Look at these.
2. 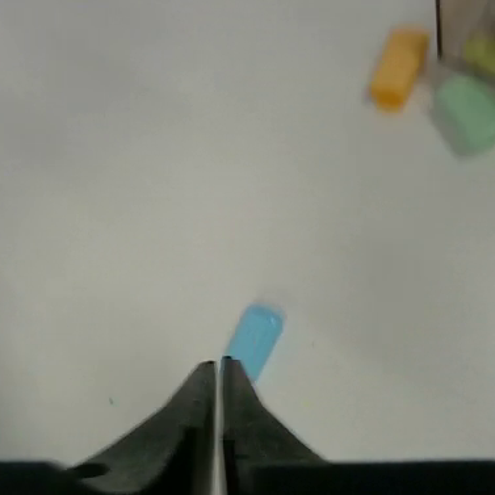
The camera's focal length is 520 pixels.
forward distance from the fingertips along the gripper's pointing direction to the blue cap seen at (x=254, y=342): 9.3 centimeters.
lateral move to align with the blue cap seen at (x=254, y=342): 1.5 centimeters to the right.
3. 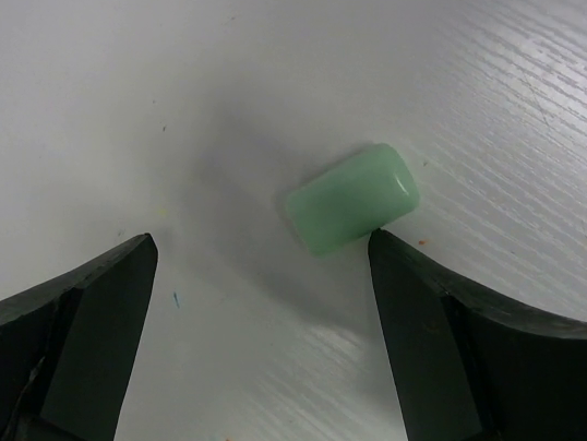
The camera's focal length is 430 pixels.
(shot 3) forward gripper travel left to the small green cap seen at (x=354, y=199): 0.9 centimeters.
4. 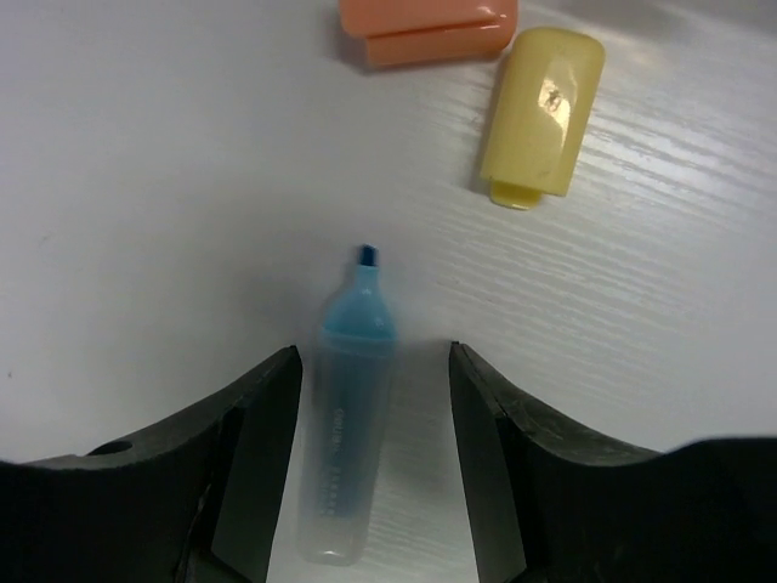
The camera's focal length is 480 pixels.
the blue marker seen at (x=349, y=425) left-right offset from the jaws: 0.8 centimeters to the left.
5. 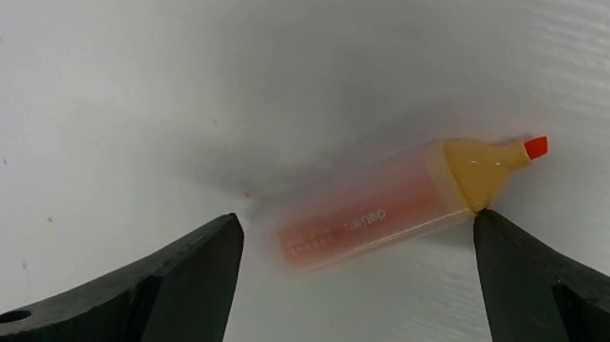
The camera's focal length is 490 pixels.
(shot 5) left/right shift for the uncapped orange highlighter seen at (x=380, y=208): 0.7 centimeters to the right.
